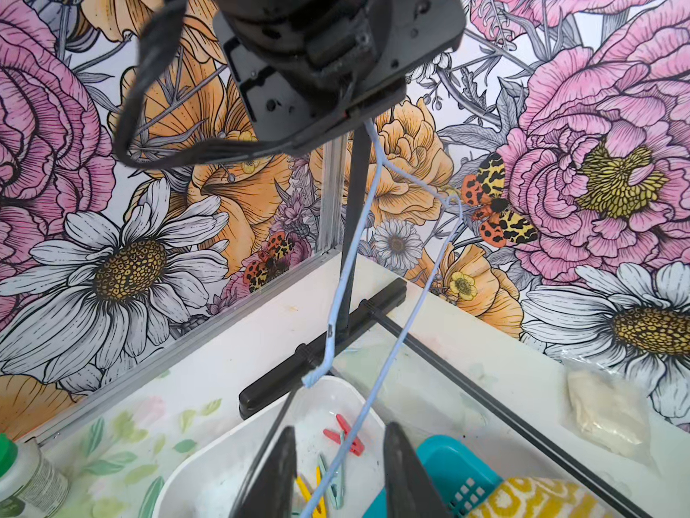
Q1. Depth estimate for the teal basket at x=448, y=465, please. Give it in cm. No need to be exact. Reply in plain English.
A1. Roughly 30 cm from the viewpoint.

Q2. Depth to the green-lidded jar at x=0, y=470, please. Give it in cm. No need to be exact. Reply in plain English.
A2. Somewhere near 25 cm.

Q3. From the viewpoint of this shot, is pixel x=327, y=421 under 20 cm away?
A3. No

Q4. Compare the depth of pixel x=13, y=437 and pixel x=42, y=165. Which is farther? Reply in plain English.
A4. Pixel x=13, y=437 is further away.

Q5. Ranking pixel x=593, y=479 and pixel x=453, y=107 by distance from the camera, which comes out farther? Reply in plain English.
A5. Pixel x=453, y=107 is deeper.

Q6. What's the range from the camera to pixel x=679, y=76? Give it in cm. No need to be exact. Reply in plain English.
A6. It's 35 cm away.

